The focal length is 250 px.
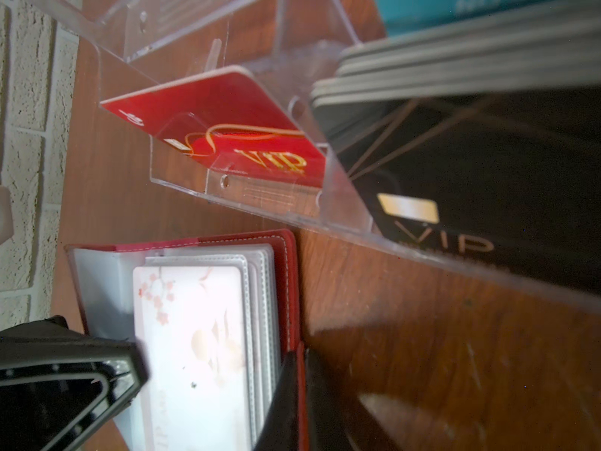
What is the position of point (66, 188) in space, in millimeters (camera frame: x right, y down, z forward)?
(-352, -52, 381)

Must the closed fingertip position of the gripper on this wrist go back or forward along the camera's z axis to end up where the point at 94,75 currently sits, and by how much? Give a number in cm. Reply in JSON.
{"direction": "forward", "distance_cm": 21.1}

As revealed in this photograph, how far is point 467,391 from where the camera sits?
68 millimetres

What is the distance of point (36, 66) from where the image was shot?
0.392 meters

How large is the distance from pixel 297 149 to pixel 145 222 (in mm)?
175

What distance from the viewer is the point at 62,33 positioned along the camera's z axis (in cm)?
40.4

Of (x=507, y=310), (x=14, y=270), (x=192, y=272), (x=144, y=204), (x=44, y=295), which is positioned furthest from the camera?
(x=44, y=295)

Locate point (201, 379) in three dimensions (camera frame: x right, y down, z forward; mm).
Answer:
(-39, 57, 102)

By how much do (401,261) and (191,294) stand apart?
79mm

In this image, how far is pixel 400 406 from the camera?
7.8cm

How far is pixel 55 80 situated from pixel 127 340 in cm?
51.3

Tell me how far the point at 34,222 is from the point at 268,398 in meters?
0.575

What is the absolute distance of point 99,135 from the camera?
28.0cm

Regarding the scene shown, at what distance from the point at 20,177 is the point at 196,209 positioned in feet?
1.574

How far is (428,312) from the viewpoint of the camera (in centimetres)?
7.4

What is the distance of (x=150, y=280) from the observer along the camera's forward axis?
109 mm

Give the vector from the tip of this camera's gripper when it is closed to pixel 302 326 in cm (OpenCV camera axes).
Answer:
(0.1, -1.1, 0.7)

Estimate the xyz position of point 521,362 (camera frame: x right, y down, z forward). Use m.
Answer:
(0.053, 0.031, 0.062)

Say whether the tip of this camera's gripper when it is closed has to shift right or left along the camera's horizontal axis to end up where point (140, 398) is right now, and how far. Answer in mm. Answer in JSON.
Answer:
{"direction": "left", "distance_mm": 70}

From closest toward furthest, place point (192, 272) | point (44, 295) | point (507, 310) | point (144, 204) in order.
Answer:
point (507, 310)
point (192, 272)
point (144, 204)
point (44, 295)

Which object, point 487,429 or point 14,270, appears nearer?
point 487,429

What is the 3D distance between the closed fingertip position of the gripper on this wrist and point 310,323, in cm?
1.4

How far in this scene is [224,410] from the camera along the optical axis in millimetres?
98

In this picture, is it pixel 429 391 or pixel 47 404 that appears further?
pixel 47 404

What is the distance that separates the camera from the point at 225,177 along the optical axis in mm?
135

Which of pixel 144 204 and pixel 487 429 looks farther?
pixel 144 204
